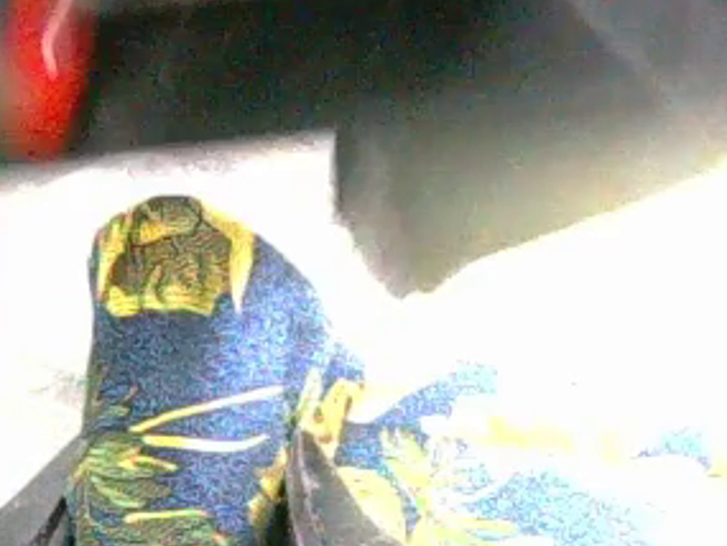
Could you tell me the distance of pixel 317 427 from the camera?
0.153 m

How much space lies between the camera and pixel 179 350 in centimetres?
10.1

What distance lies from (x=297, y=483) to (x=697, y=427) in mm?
96

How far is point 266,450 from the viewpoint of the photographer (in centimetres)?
10.4

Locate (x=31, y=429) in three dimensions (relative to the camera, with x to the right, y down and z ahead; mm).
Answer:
(-53, 25, 156)

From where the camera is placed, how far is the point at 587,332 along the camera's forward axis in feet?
0.616

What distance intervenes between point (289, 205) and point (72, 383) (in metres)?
0.050

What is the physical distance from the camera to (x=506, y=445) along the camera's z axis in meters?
0.170

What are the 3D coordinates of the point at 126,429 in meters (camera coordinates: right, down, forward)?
(-0.024, 0.016, 0.098)

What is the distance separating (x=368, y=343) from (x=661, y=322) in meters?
0.056

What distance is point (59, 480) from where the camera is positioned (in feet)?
0.374

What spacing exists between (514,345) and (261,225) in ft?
0.163

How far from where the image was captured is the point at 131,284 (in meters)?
0.104

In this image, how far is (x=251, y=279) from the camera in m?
0.106

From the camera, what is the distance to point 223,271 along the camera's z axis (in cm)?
10.5

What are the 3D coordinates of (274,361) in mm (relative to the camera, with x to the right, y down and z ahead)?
(-10, 9, 107)

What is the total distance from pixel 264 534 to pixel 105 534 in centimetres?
1.7
